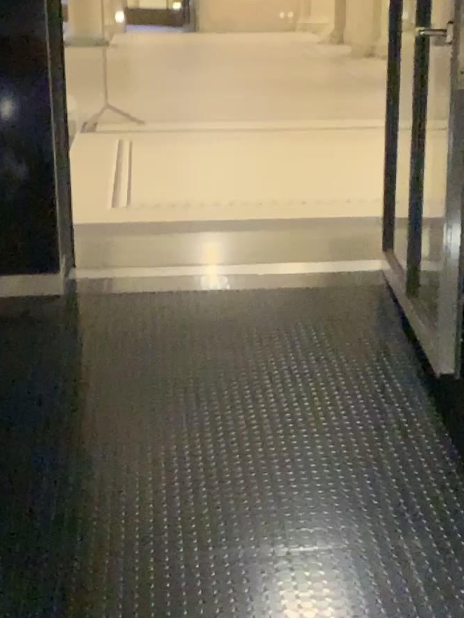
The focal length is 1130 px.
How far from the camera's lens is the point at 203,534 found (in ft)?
9.08

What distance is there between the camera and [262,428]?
329 centimetres

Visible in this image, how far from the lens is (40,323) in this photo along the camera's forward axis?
411 cm

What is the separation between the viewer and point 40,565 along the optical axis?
2653mm

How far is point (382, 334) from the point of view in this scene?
395cm

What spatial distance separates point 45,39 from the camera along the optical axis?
163 inches

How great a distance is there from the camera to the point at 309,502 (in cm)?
291

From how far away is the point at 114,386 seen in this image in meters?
3.56

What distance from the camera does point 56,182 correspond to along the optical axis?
14.1 feet
